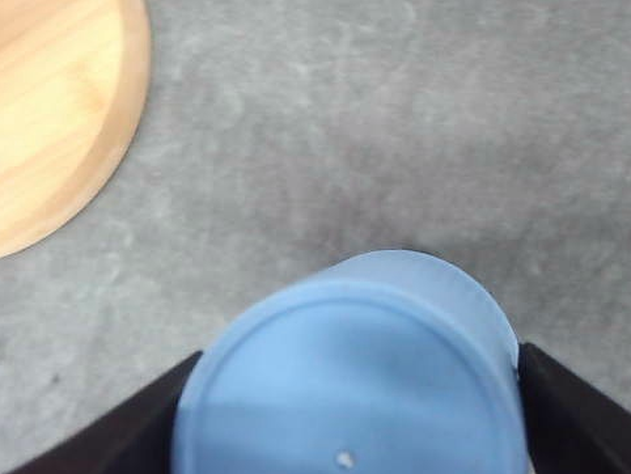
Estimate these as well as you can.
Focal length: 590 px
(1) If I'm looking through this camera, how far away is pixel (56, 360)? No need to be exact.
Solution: 226 mm
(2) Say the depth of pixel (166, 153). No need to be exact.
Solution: 225 mm
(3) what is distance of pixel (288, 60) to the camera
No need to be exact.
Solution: 218 mm
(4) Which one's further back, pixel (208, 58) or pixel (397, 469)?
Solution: pixel (208, 58)
